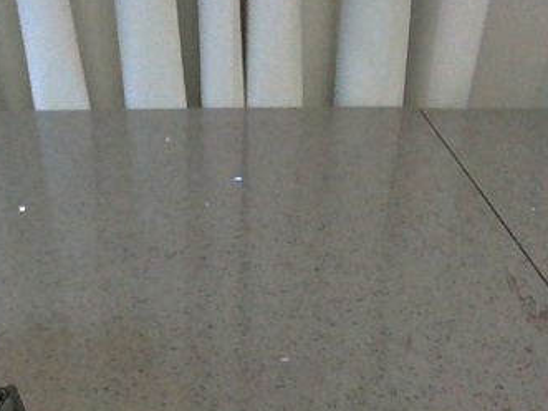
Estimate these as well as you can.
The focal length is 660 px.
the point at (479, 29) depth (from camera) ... 72.4 centimeters
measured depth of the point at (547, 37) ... 74.8 centimeters
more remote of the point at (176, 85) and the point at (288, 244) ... the point at (176, 85)
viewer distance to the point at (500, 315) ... 39.4 centimeters
